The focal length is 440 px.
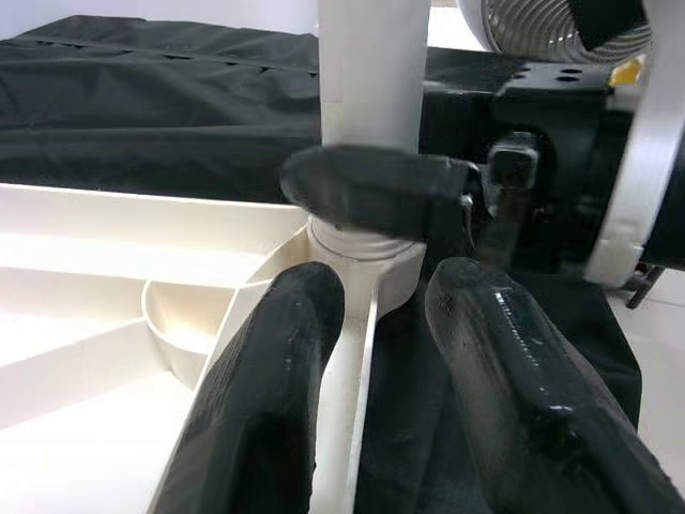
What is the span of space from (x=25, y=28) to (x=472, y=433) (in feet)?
2.21

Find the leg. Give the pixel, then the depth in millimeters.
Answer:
(370,64), 134 millimeters

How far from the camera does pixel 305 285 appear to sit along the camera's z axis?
0.08 meters

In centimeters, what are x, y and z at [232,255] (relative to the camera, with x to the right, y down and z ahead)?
(-5.8, -0.1, 21.8)

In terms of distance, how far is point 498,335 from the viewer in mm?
64

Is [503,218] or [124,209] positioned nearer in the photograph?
[503,218]

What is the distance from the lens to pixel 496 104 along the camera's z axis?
116mm

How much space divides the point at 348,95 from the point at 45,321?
18.0cm

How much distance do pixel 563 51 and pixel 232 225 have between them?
1.567 ft

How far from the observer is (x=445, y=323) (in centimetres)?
8.5

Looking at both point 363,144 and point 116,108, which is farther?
point 116,108

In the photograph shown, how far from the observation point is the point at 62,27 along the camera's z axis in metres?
0.52

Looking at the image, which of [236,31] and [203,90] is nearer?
[203,90]

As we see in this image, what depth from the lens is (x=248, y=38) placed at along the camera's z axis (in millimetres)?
489

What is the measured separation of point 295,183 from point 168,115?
0.27 meters

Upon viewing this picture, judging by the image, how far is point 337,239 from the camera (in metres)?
0.18

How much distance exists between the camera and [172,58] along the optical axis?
1.453 ft

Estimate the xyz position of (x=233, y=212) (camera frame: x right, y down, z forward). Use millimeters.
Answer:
(-55, -21, 209)
